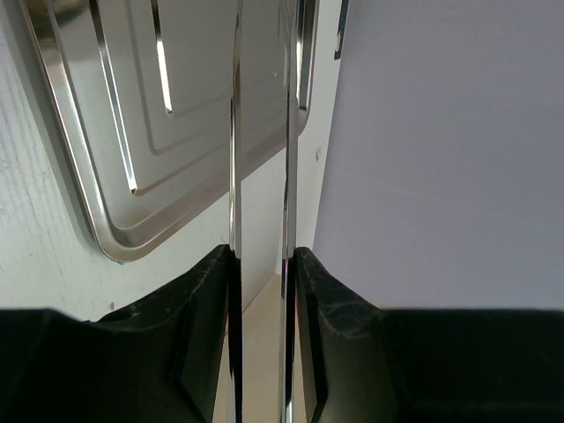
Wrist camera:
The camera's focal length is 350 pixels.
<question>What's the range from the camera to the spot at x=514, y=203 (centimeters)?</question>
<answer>The camera is 55.1 cm from the spot at x=514, y=203.</answer>
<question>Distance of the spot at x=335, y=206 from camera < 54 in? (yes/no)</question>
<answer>yes</answer>
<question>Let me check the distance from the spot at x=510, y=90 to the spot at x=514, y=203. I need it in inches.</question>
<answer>Somewhere around 7.0 in.</answer>
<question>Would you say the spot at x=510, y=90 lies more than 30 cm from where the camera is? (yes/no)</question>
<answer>yes</answer>
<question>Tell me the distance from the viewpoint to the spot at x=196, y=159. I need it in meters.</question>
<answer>It's roughly 0.297 m from the lens.</answer>
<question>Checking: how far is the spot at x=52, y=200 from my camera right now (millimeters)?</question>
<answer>Maybe 192 mm.</answer>
